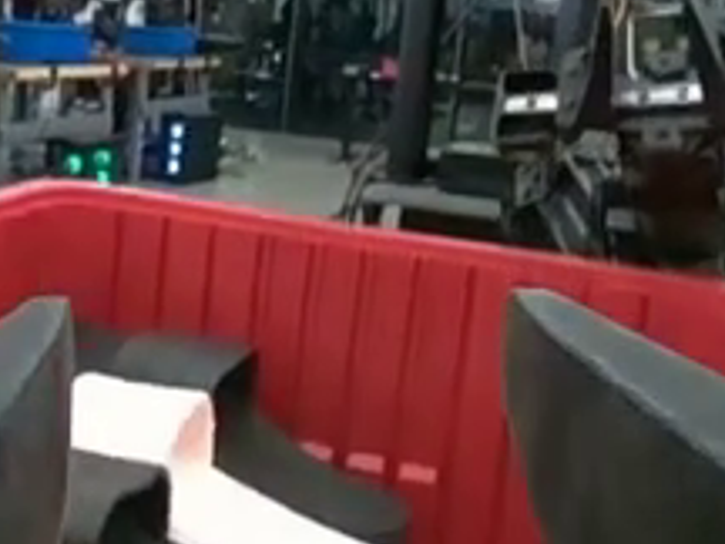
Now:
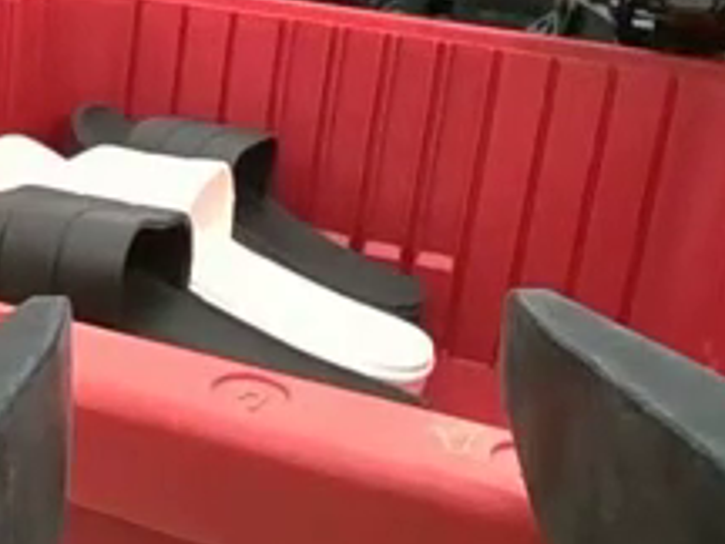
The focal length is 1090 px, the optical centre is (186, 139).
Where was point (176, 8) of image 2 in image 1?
[157, 220]
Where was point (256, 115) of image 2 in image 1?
[238, 325]
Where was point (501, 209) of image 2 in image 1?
[482, 425]
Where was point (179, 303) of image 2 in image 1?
out of view
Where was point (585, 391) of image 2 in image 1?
on the gripper
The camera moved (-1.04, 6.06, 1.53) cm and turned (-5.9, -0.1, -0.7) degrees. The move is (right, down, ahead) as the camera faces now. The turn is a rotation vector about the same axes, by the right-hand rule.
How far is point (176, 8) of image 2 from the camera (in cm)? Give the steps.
In image 1: (157, 220)
Lens distortion: small
Without the rotation = (157, 220) rotated by (5.9, 0.1, 0.7) degrees = (159, 107)
Parallax in y = 107 − 8 = 99 px
Pixels from centre = 107 − 139 = -32 px
Depth = (focal length × move down − pixels from centre × move ahead) / parallax = (1090 × 6.06 − (-32) × 1.53) / 99 = (6605.4 − (-48.96)) / 99 = 6654.36 / 99 = 67.2 cm
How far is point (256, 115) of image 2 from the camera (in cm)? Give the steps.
In image 1: (238, 325)
Lens distortion: small
Without the rotation = (238, 325) rotated by (5.9, 0.1, 0.7) degrees = (238, 212)
Parallax in y = 212 − 115 = 97 px
Pixels from centre = 212 − 139 = 73 px
Depth = (focal length × move down − pixels from centre × move ahead) / parallax = (1090 × 6.06 − 73 × 1.53) / 97 = (6605.4 − 111.69) / 97 = 6493.71 / 97 = 66.9 cm
